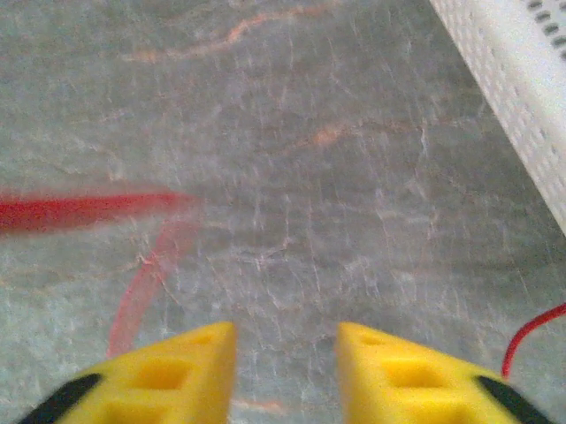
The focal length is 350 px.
What's the distance from my viewpoint to the point at x=210, y=186? No need to be exact. Say it as you would aloud.

twenty-four centimetres

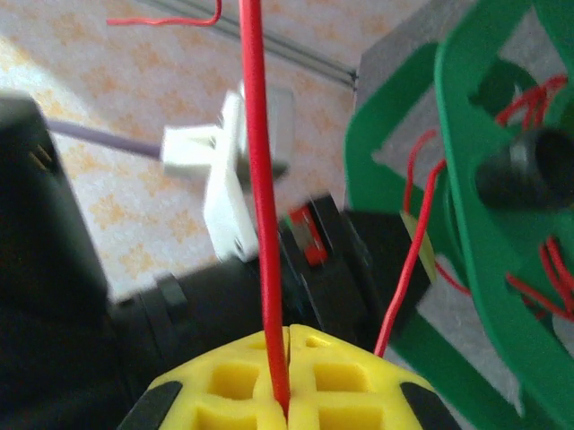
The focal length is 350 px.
What's the distance from my viewpoint to the point at x=293, y=391? No need to be exact. Say it as you would aloud.

six centimetres

